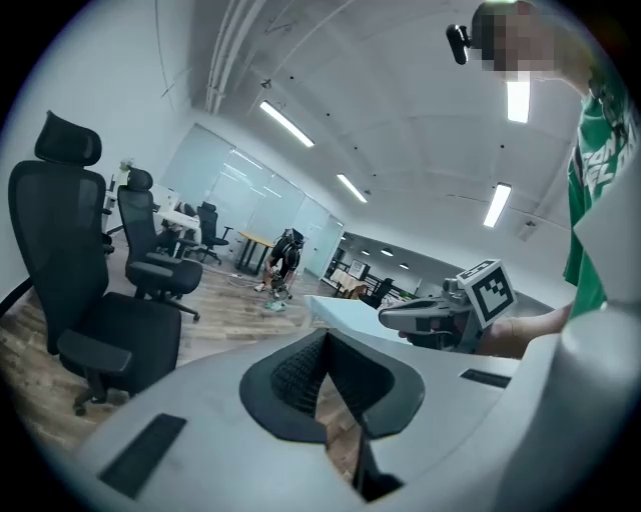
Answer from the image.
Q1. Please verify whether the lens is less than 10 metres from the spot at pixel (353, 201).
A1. Yes.

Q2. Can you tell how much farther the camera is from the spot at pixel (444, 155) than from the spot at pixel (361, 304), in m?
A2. 0.67

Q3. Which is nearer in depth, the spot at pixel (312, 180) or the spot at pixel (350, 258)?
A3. spot at pixel (312, 180)

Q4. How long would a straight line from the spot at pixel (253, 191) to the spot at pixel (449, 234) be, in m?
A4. 5.04

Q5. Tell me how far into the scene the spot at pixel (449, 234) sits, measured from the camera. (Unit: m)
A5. 3.31

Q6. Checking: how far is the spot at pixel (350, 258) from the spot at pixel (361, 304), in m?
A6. 4.89

